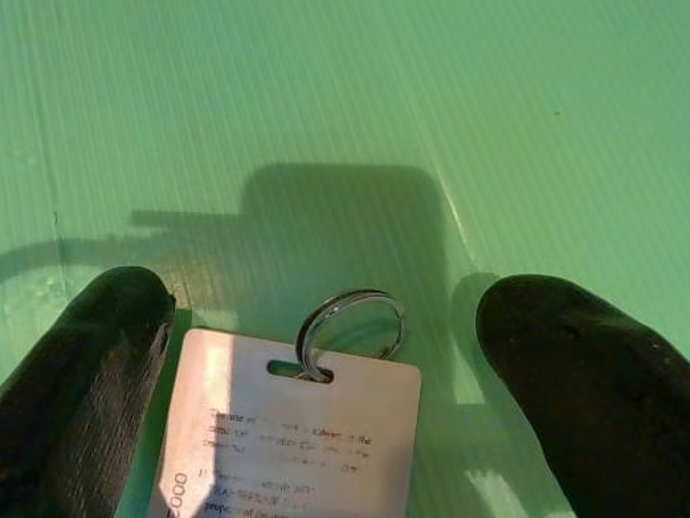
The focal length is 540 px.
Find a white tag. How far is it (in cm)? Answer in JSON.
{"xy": [289, 474], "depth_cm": 9.7}
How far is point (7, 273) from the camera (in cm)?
12.0
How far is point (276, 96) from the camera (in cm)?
13.3
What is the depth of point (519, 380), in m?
0.091
